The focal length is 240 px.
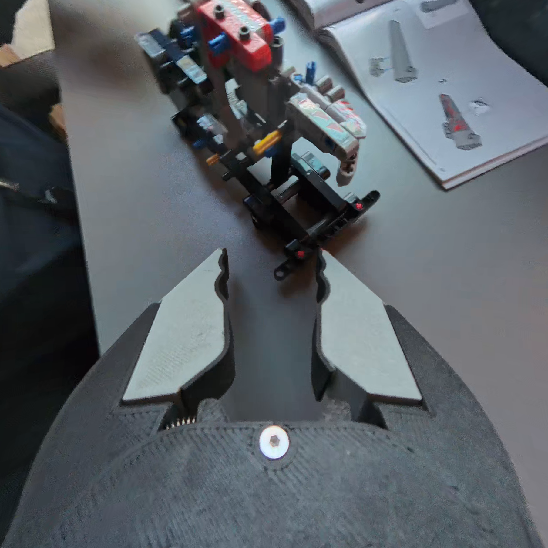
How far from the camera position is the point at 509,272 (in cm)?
15.4

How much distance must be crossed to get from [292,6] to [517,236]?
0.297 metres

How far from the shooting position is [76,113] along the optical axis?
0.219m

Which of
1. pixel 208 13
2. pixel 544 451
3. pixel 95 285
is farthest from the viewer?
pixel 95 285

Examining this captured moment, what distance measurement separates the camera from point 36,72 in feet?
1.134

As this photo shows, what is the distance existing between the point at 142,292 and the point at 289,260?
10.1 centimetres

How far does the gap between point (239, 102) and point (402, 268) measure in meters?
0.146

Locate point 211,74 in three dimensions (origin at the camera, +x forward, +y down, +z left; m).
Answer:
(0.122, -0.100, 0.032)

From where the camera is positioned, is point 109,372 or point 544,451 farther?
point 544,451

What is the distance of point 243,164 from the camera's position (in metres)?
0.150

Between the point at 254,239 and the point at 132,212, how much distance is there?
0.097 m

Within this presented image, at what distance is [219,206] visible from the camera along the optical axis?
18.1 centimetres

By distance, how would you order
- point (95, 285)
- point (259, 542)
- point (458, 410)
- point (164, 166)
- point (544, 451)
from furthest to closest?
point (164, 166), point (95, 285), point (544, 451), point (458, 410), point (259, 542)

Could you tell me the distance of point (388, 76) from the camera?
20.6 cm

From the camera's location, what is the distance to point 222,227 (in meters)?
0.176

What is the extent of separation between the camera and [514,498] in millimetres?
46

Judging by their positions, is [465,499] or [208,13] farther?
[208,13]

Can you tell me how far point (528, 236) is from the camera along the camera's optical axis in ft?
0.528

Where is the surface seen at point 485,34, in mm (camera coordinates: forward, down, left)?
(214, -210, -185)

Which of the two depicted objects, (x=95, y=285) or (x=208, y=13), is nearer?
(x=208, y=13)

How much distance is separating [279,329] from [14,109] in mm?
486

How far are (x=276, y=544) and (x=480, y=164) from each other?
23.8cm

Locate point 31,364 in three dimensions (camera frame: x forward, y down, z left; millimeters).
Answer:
(215, 80, 215)
